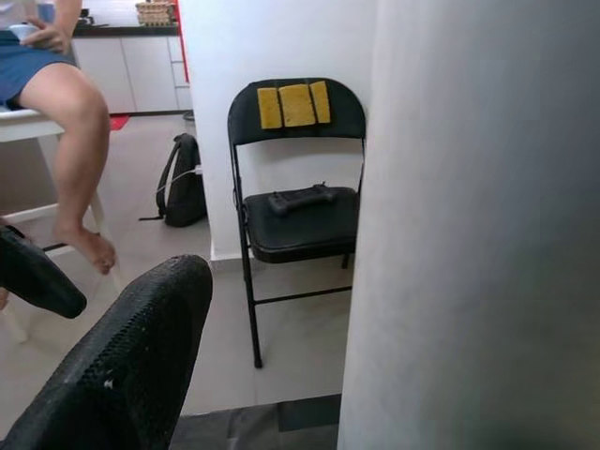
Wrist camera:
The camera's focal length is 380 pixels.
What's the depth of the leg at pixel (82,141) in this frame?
About 88.8 cm from the camera.

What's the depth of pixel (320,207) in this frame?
About 107.6 cm from the camera.

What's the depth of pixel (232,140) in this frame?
About 95.8 cm from the camera.

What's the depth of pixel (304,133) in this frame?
About 100.0 cm from the camera.

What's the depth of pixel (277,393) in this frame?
About 92.9 cm from the camera.

